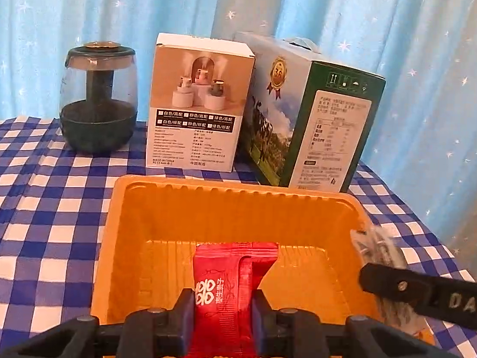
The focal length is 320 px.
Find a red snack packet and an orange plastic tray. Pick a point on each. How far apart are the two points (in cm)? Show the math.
Red snack packet: at (228, 286), depth ≈ 14.3 cm
Orange plastic tray: at (129, 221), depth ≈ 29.9 cm
Gap in the image plane ≈ 9.6 cm
Depth gap = 29.9 - 14.3 = 15.6 cm
Total distance = sqrt(gap in the image plane^2 + depth gap^2) = sqrt(9.6^2 + 15.6^2) = 18.3 cm
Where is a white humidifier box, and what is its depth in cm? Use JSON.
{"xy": [199, 99], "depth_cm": 42.0}
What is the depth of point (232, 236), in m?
0.36
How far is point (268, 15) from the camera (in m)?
0.54
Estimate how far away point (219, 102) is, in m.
0.43
